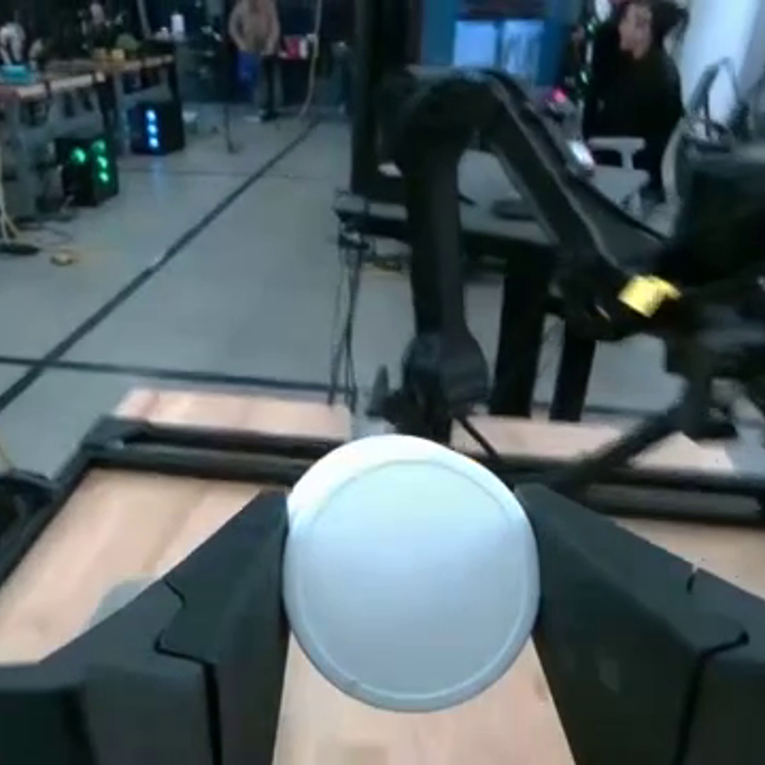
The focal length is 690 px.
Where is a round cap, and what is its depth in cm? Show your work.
Pixel: (409, 545)
Edge pixels: (410, 438), (410, 710)
Apparent span = 710 - 438 = 272 px
Physical span ~ 3.6 cm
Depth = focal length * physical span / apparent span = 690 * 3.6 / 272 = 9.1 cm
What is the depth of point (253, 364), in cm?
298.0
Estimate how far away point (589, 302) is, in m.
0.476
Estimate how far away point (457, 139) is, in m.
0.591
